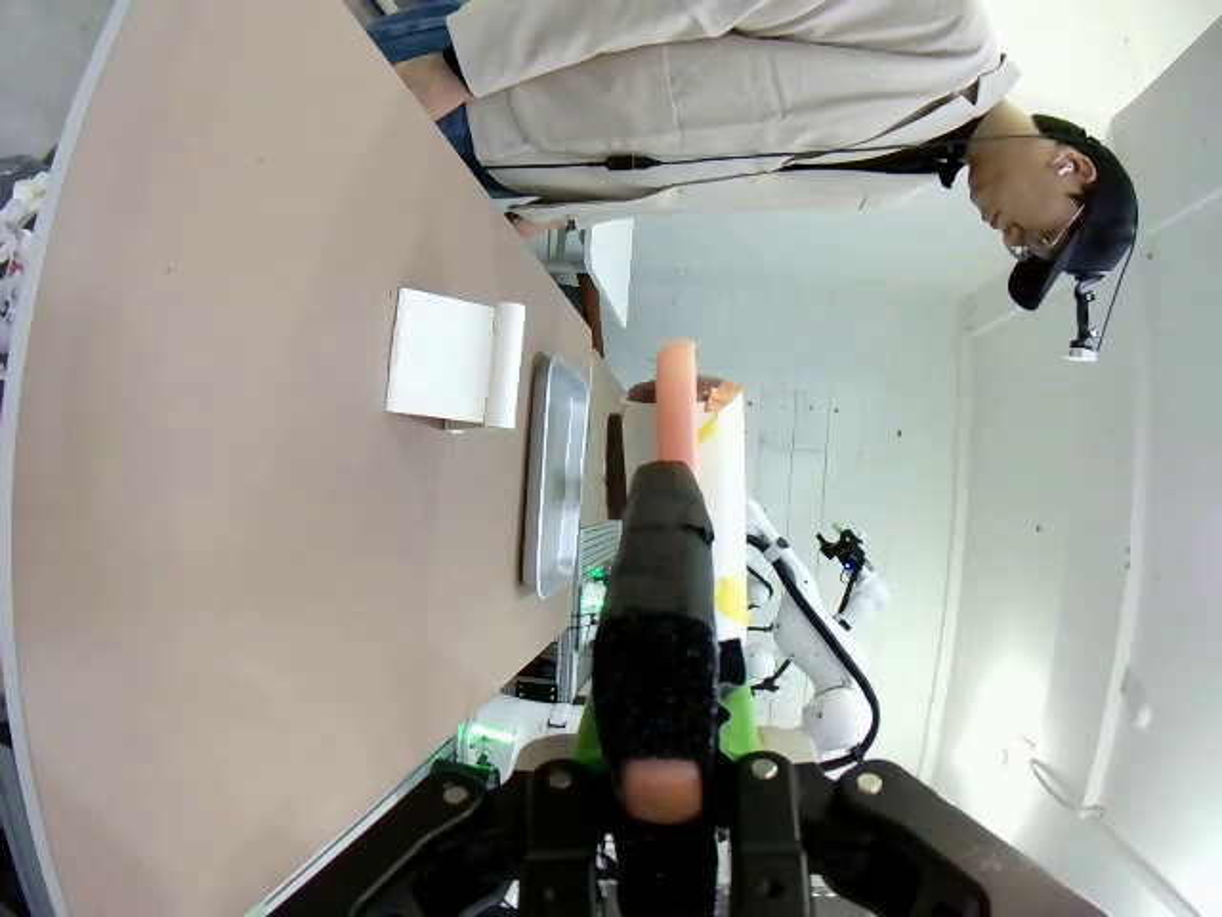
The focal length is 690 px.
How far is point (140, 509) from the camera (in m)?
0.275
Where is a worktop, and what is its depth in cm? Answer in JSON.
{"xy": [191, 478], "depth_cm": 31.2}
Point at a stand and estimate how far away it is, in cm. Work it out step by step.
Location: (449, 360)
Opposite edges: (392, 352), (519, 366)
Span in the image = sqrt((519 - 392)**2 + (366 - 352)**2) = 128 px
Physical span ~ 10.8 cm
Depth = focal length * physical span / span in the image = 690 * 10.8 / 128 = 58.2 cm
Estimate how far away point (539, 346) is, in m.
0.997
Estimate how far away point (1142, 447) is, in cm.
194.9
